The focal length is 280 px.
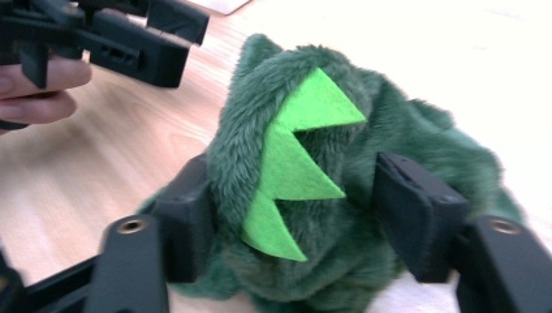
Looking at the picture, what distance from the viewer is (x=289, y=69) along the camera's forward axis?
0.230ft

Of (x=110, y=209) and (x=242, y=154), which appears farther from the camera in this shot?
(x=110, y=209)

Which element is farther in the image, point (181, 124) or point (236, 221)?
point (181, 124)

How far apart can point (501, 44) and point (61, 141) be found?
1.211ft

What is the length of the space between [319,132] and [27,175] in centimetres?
24.4

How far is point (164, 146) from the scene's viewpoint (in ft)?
0.700

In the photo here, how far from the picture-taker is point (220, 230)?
0.272 ft

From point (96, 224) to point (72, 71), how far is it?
101mm

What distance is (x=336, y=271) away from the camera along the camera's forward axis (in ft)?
0.322

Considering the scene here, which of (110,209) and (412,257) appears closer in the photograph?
(412,257)

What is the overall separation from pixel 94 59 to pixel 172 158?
91 mm

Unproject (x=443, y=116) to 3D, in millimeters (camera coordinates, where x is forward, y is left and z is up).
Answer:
(148, -88, 21)

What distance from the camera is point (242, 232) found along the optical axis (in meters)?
0.081

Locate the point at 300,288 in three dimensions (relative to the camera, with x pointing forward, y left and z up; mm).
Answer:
(96, -8, -45)

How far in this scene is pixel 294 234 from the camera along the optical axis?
8.3 cm

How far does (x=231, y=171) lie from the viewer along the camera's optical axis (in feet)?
0.245

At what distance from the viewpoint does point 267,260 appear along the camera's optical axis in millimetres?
85
